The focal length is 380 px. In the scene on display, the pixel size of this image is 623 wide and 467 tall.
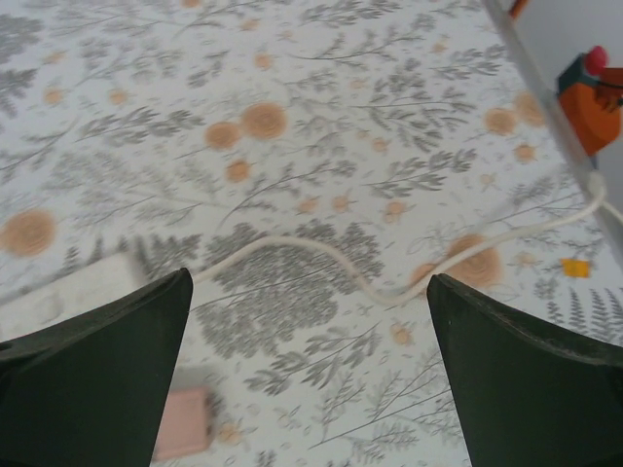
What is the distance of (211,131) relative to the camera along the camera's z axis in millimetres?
344

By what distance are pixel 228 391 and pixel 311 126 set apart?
0.233 m

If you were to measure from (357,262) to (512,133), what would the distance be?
196mm

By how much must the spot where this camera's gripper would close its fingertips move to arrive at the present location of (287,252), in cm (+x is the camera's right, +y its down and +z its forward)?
(-1.9, -0.2, 16.4)

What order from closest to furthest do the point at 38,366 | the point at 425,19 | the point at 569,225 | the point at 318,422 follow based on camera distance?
the point at 38,366, the point at 318,422, the point at 569,225, the point at 425,19

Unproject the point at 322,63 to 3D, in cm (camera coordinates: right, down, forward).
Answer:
(0.9, -16.4, 37.2)

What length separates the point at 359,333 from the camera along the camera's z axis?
11.69 inches

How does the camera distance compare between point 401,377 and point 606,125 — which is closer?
point 401,377

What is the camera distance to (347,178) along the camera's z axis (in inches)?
13.24

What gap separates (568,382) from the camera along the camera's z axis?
6.8cm

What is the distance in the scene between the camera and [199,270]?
1.004ft

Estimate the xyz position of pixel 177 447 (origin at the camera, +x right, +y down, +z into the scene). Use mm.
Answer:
(-87, 139, 244)

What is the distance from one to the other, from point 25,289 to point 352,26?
0.378 m

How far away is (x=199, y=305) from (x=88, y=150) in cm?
17.3

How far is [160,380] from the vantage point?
0.120 meters

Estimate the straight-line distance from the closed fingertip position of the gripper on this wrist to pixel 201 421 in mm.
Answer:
163

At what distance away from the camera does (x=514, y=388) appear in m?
0.086

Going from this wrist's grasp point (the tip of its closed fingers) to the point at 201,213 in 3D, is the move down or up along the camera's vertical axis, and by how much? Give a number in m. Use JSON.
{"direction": "up", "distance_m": 0.035}

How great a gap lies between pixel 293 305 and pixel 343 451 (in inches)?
4.32

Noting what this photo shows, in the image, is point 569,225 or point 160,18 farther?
point 160,18

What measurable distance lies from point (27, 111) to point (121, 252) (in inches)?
6.52

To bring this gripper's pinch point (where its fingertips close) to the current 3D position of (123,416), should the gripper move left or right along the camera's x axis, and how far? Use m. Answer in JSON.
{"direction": "left", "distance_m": 0.047}

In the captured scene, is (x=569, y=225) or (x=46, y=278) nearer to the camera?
(x=46, y=278)

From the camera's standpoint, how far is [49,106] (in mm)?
345

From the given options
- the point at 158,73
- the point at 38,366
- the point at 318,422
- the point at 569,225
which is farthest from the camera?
the point at 158,73

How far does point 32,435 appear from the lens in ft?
0.224

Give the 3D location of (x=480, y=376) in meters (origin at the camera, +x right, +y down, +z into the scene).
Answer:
(0.045, 0.039, 0.104)
